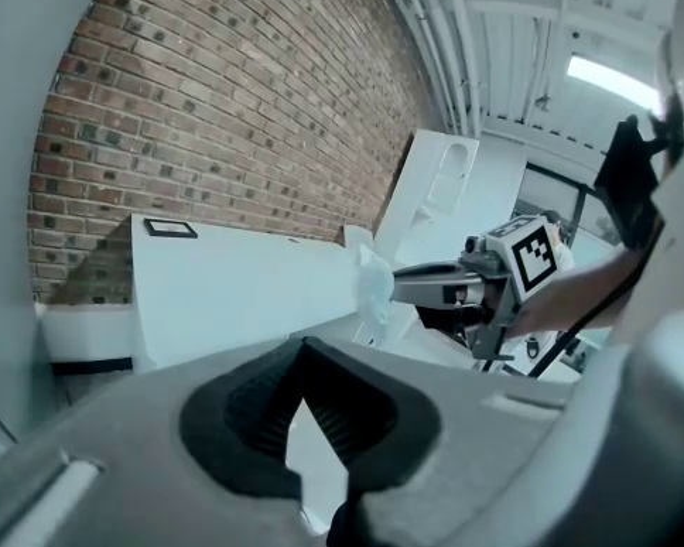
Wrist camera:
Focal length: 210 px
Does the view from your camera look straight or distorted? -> It looks distorted, with the curved, wide-angle look of a fisheye lens.
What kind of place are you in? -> You are in an indoor room with a brick wall and exposed pipes along the ceiling.
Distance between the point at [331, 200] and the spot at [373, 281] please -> 46.2 inches.
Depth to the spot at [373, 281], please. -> 9.4 inches.
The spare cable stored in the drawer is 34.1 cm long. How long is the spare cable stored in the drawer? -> 34.1 cm
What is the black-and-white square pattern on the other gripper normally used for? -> It is a marker that cameras use to identify and track the position of what it's attached to.
